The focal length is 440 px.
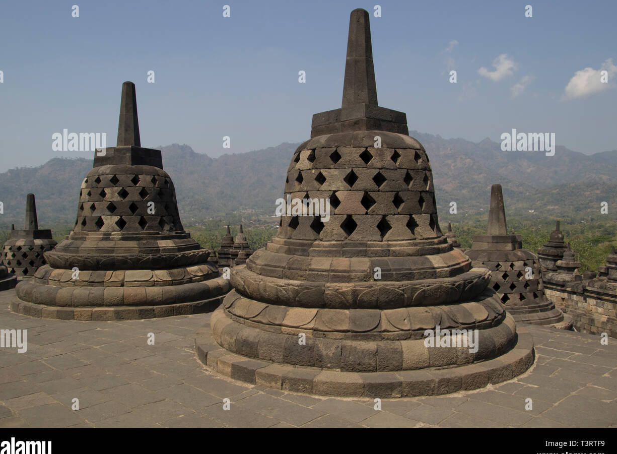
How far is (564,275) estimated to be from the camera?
1505 centimetres

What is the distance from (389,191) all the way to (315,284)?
147 centimetres

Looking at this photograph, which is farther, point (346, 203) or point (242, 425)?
point (346, 203)

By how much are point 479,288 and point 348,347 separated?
1883 mm

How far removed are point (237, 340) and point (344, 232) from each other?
174 centimetres

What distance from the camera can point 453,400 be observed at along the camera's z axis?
3993 millimetres

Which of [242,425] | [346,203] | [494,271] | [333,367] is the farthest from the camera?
[494,271]

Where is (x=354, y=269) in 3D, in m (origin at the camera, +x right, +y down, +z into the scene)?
(0.50, 0.47, 4.76)

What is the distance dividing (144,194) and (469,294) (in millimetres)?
6493

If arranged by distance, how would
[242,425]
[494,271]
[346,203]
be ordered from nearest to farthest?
1. [242,425]
2. [346,203]
3. [494,271]

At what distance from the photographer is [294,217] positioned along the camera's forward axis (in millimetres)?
5609

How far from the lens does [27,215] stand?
13.6 metres

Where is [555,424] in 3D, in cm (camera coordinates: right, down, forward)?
(199, 160, 353)

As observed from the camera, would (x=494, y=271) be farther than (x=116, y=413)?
Yes

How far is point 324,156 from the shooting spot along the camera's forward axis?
5.33m

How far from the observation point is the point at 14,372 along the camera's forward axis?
4.93 metres

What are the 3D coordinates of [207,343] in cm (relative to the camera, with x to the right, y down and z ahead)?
(-123, 143, 530)

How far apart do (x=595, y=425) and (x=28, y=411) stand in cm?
486

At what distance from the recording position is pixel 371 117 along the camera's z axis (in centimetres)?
546

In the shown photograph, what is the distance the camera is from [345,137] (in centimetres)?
533

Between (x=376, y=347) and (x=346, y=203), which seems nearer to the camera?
(x=376, y=347)

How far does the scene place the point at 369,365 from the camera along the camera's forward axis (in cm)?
427
